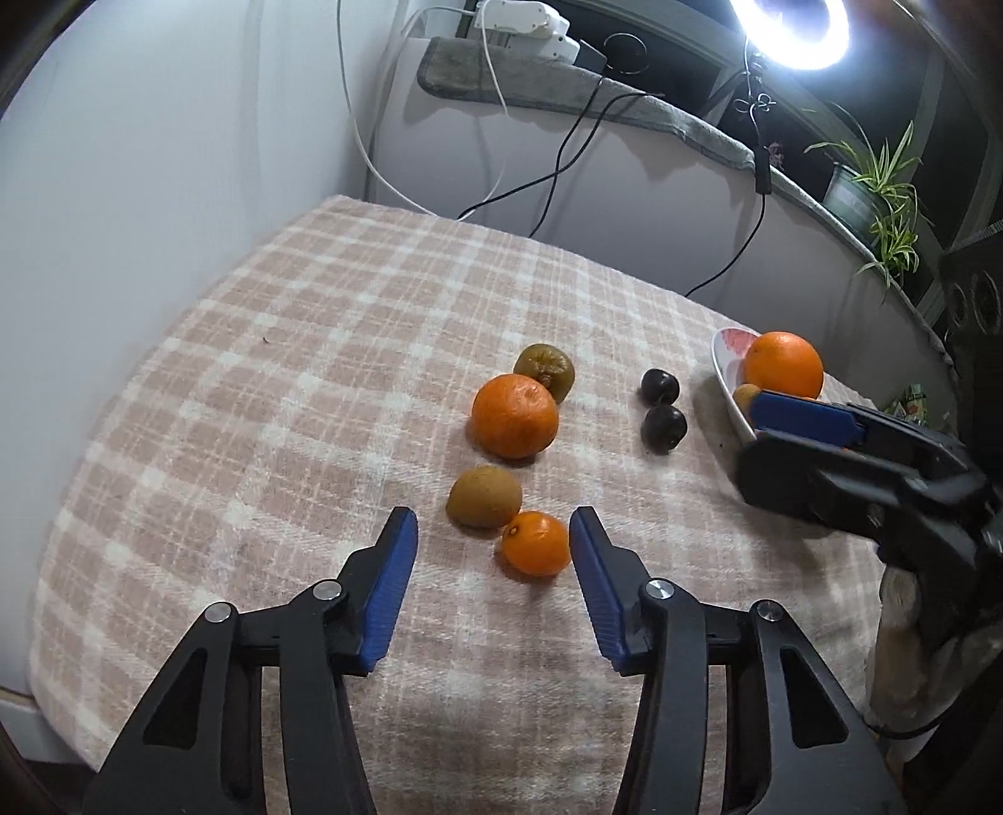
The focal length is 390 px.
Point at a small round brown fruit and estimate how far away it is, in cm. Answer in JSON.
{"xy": [545, 363], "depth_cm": 19.0}
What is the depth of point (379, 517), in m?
0.142
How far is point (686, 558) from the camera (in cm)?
16.1
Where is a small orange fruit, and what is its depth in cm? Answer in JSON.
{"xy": [534, 538], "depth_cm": 13.2}
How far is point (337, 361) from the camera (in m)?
0.189
